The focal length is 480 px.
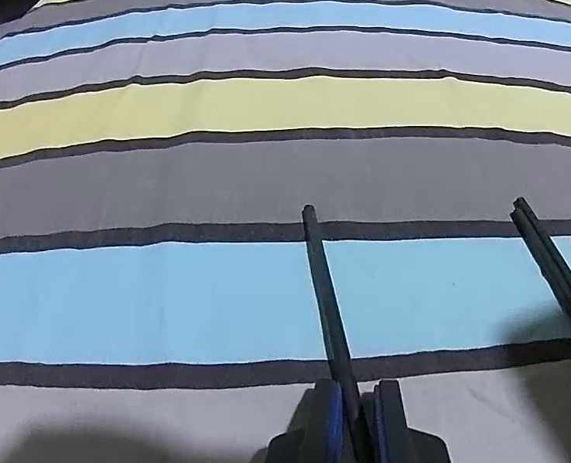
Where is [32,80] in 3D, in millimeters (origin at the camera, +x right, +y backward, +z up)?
(-153, -245, 91)

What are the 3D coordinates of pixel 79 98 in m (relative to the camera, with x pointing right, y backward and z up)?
(-0.109, -0.226, 0.070)

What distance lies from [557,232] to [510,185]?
1.10 inches

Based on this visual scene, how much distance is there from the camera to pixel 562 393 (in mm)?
119

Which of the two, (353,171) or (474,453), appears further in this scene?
(353,171)

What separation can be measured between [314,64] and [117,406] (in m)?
0.19

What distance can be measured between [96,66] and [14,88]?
54 millimetres

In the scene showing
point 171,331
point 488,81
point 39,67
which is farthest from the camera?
point 39,67

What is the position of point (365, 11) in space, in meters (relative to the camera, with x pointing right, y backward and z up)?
(0.047, -0.284, 0.145)

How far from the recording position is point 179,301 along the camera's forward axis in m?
0.15

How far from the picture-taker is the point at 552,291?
0.14 m

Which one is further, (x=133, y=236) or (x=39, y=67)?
(x=39, y=67)

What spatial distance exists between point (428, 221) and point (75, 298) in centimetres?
12.6

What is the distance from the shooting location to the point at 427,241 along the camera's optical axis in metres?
0.16

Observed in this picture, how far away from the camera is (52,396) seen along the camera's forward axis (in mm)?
126

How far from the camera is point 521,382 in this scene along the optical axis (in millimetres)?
123

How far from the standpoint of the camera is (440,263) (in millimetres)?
152

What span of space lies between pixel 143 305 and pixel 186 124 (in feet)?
0.30

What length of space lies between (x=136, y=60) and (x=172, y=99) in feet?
0.17

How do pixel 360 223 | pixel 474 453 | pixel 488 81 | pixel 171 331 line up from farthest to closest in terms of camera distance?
pixel 488 81 → pixel 360 223 → pixel 171 331 → pixel 474 453

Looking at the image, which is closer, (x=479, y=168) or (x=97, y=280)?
(x=97, y=280)

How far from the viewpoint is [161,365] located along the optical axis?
13.3 cm

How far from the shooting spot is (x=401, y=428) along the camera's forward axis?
3.66 inches
